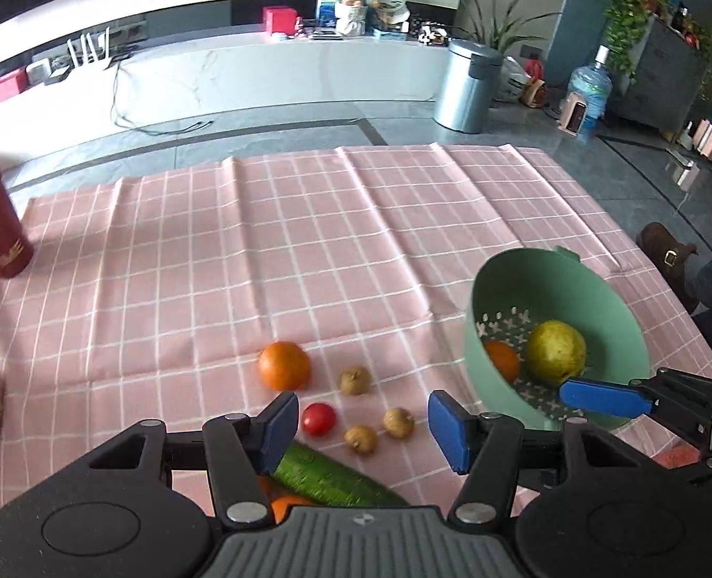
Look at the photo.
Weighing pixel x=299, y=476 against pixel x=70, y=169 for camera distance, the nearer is pixel x=299, y=476.
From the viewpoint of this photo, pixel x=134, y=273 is 386 millimeters away.
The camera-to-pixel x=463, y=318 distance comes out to 394 millimeters.
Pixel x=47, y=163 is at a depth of 1210 millimeters.
